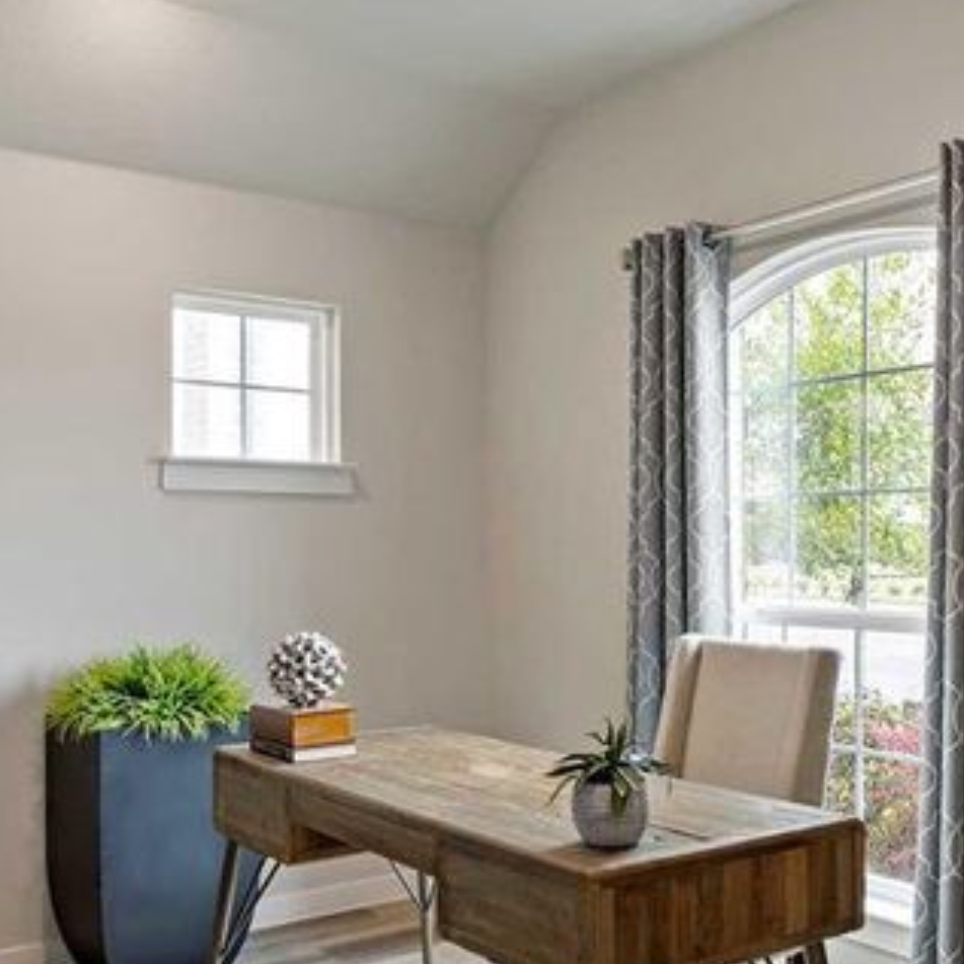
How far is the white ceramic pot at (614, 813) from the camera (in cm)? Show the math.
Opposite edges: (570, 817), (648, 817)
True size ≈ 11.9 cm
Size in pixels = 648 − 570 = 78 px
Focal length ≈ 1260 px
Depth = focal length × true size ÷ size in pixels = 1260 × 11.9 ÷ 78 = 192.2 cm
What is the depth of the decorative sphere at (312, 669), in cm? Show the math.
Opposite edges: (266, 669), (347, 669)
True size ≈ 18.4 cm
Size in pixels = 347 − 266 = 81 px
Depth = focal length × true size ÷ size in pixels = 1260 × 18.4 ÷ 81 = 286.2 cm
